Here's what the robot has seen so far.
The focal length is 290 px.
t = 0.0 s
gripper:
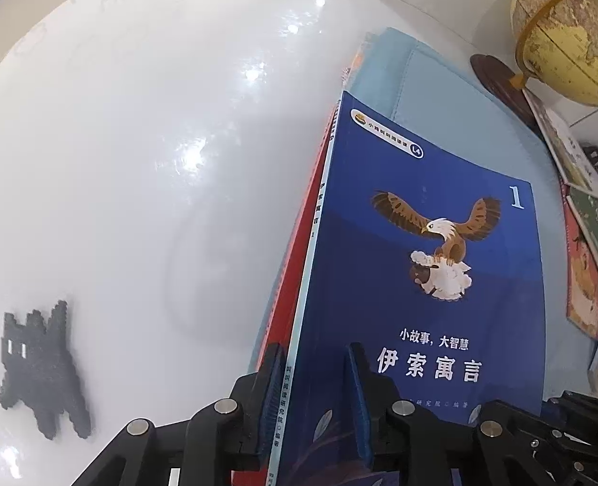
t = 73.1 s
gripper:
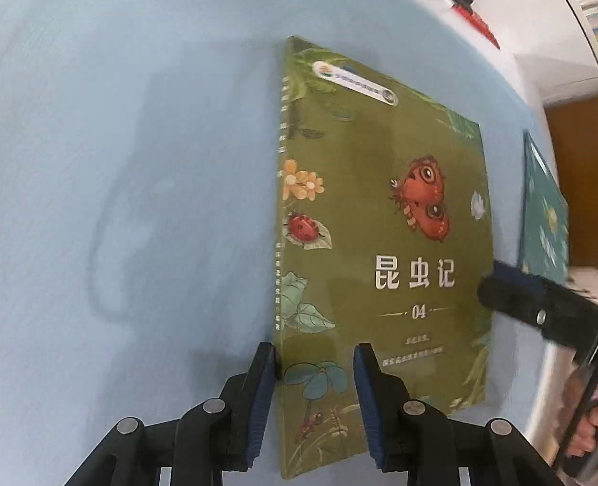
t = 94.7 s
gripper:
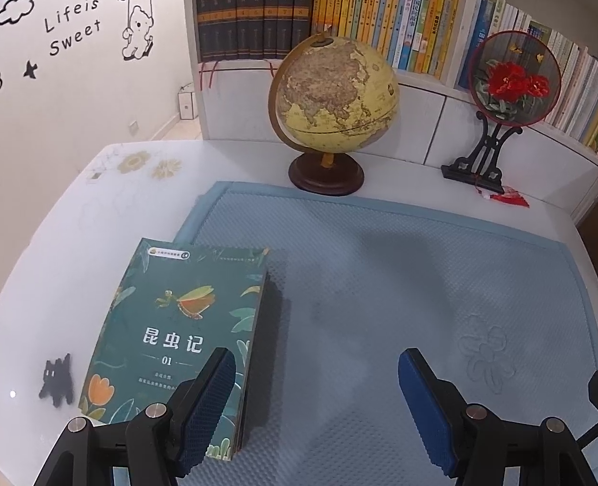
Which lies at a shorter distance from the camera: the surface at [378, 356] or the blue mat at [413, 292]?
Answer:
the surface at [378, 356]
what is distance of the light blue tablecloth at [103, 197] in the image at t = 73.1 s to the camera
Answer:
9.6 cm
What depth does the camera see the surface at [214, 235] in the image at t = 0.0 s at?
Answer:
14.3 cm
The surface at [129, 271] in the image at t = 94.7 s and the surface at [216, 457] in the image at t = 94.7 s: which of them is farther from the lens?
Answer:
the surface at [129, 271] in the image at t = 94.7 s
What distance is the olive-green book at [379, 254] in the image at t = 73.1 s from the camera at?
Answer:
13.2 cm
